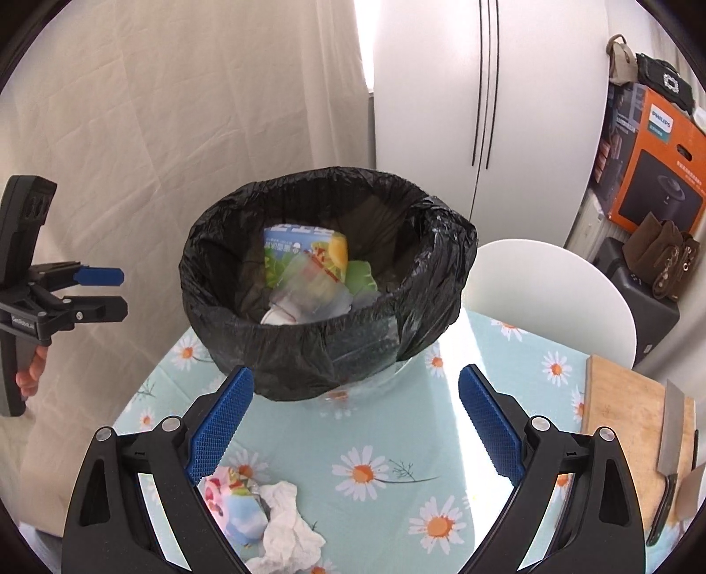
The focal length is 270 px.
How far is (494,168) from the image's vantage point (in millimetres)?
950

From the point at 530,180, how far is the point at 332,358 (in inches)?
46.22

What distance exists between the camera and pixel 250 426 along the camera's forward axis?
0.919 ft

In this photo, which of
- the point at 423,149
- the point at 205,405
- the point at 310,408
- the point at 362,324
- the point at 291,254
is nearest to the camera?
the point at 205,405

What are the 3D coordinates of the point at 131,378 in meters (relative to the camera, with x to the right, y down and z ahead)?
(-0.529, 0.204, 0.468)

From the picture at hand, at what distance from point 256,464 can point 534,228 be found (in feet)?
4.34

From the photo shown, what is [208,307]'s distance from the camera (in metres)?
0.17

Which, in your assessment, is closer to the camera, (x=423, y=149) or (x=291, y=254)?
(x=291, y=254)

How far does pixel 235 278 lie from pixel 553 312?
482 millimetres

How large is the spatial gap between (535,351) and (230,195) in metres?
0.44

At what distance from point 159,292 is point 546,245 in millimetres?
775

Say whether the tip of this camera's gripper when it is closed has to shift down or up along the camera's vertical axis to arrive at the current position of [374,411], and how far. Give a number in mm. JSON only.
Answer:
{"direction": "down", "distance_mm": 98}

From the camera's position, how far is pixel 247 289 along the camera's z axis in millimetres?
340

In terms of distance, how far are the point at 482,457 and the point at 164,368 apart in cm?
45.0

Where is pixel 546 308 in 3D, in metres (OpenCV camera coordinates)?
(0.323, 0.026, 0.367)

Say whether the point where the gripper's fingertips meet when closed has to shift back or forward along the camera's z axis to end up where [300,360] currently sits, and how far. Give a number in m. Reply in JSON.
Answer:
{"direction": "forward", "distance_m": 0.029}

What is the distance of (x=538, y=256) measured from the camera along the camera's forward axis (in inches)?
14.39

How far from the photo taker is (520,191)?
95.3cm

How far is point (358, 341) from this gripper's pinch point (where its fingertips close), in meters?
0.04

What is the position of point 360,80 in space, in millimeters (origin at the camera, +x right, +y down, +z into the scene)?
(36, -883, 870)

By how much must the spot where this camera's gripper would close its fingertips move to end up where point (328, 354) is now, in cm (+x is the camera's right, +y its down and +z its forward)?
(-1.6, 0.0, 3.2)

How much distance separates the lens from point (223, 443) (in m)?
0.08

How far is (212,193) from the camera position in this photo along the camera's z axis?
55.4 centimetres

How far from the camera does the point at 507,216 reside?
1067 millimetres

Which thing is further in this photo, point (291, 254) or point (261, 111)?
point (261, 111)

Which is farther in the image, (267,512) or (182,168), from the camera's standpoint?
(182,168)

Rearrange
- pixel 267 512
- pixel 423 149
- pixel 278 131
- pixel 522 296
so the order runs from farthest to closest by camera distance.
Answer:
pixel 423 149 > pixel 278 131 > pixel 522 296 > pixel 267 512
